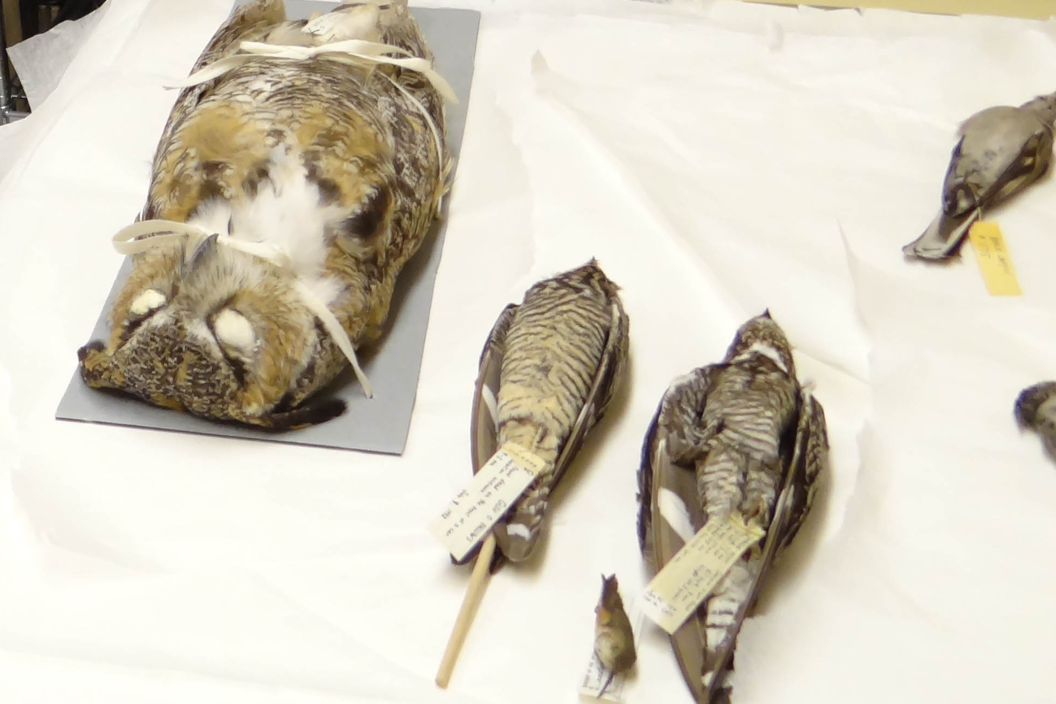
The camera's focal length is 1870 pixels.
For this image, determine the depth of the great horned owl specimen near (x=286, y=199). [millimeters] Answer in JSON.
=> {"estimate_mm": 1095}
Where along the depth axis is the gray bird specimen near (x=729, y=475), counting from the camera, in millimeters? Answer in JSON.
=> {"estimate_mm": 1023}
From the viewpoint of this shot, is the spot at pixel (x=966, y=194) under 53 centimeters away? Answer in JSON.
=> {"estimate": false}
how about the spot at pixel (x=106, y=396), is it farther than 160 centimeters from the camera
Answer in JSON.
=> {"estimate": false}
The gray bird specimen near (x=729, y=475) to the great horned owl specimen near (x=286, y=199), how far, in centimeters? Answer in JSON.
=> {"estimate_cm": 30.9}
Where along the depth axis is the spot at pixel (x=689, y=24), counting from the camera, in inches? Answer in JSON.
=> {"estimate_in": 55.2}
